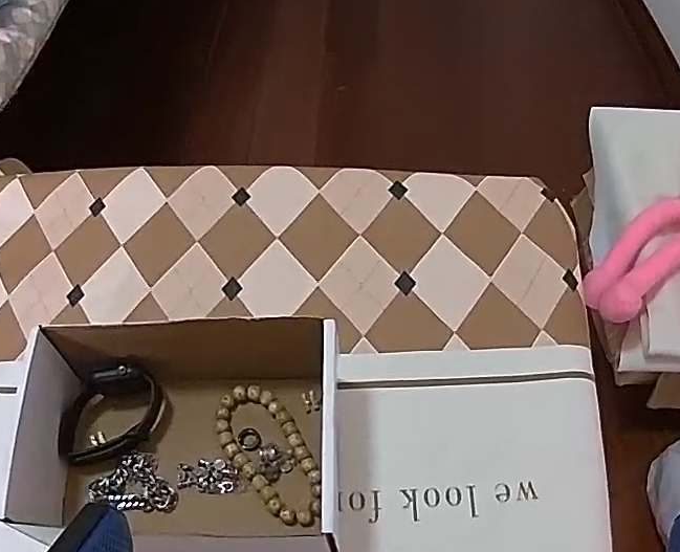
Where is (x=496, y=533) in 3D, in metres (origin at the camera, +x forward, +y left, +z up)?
(0.353, -0.091, -0.152)

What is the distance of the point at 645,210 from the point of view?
31.12 inches

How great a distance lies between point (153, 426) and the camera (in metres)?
0.391

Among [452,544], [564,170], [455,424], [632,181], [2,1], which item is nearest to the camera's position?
[452,544]

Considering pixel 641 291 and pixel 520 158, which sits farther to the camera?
pixel 520 158

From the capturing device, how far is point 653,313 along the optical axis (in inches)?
27.96

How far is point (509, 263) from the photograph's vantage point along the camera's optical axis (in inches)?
18.22

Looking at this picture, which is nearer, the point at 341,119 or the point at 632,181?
the point at 632,181

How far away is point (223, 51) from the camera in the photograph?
137.3 centimetres

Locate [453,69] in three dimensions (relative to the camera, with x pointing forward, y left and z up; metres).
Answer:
(1.314, -0.233, 0.442)

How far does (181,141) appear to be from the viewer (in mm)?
1211

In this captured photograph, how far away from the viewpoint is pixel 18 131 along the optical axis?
1.263 metres

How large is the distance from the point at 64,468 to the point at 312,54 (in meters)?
1.151

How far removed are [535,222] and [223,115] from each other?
89.9cm

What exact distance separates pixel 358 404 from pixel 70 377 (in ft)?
0.629

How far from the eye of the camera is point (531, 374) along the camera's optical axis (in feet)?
1.350

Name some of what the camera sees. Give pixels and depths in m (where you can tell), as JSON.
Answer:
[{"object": "cloth-covered table", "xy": [457, 453], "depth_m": 0.383}, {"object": "black wristband", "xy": [111, 416], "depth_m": 0.402}, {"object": "silver chain bracelet", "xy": [137, 489]}, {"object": "small open cardboard box", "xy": [27, 442], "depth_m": 0.333}, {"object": "tan bead bracelet", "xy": [279, 453]}]

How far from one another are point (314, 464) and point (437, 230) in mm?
200
